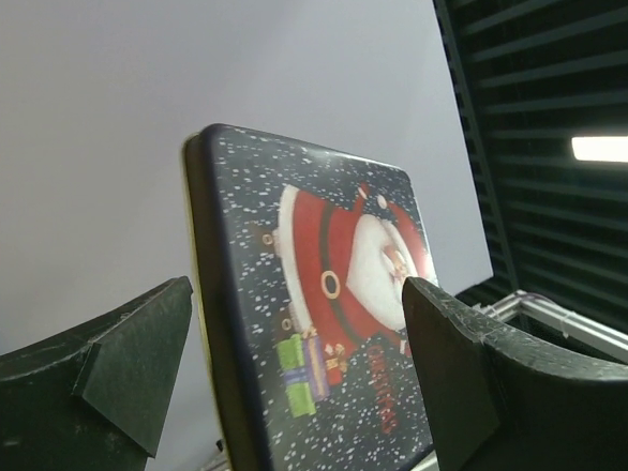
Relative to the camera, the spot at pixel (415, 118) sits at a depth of 80.9cm.
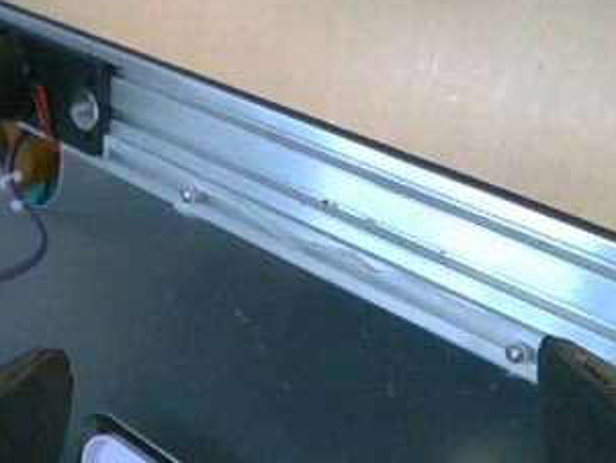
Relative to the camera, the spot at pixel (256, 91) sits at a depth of 48.3cm.
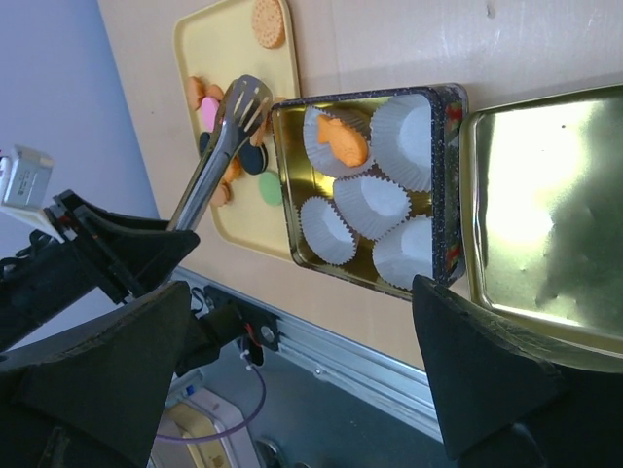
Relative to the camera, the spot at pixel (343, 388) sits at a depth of 53.5cm.
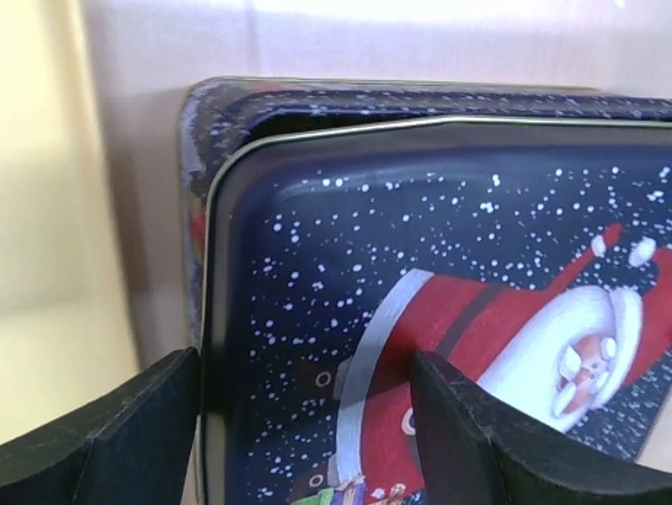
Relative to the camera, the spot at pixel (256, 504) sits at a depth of 14.5cm.
